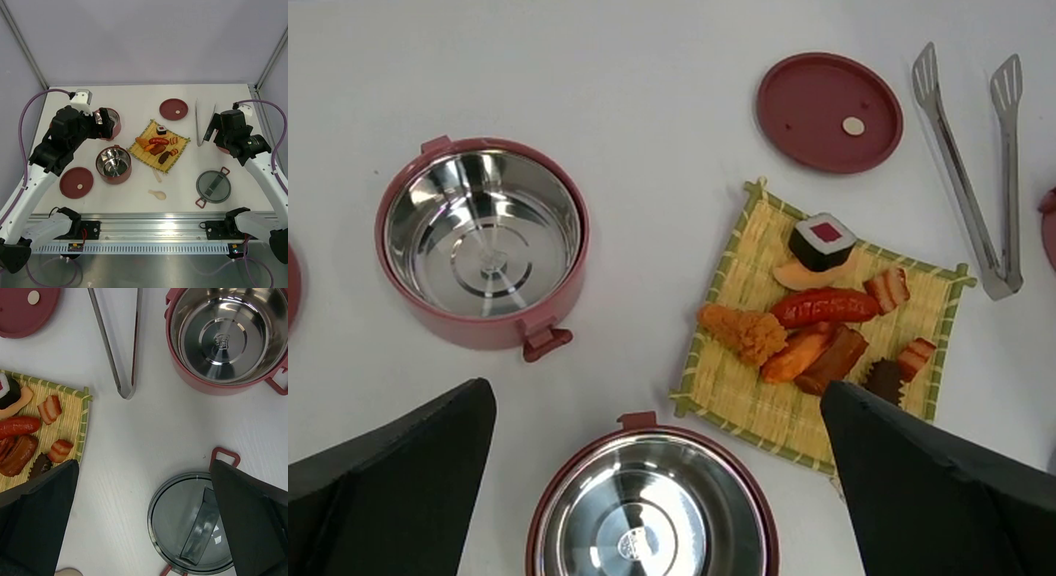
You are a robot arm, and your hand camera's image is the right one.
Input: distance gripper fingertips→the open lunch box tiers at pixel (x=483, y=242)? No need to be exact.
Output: About 0.34 m
